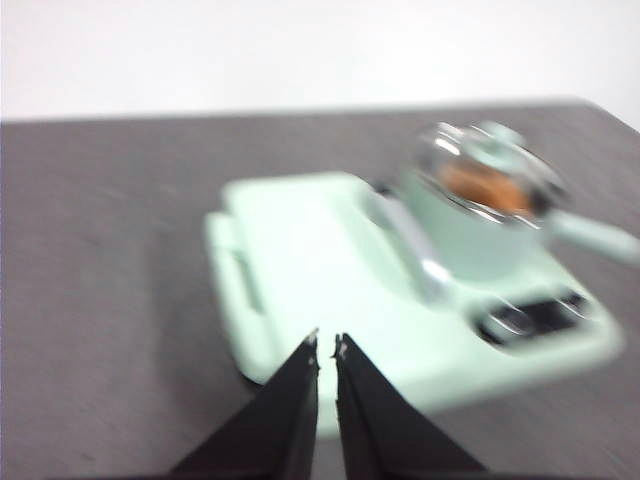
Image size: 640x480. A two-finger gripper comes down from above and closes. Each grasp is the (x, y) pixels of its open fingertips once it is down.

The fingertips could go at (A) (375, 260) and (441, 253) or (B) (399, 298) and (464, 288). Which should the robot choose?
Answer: A

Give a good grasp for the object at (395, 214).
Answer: [[377, 264], [438, 248]]

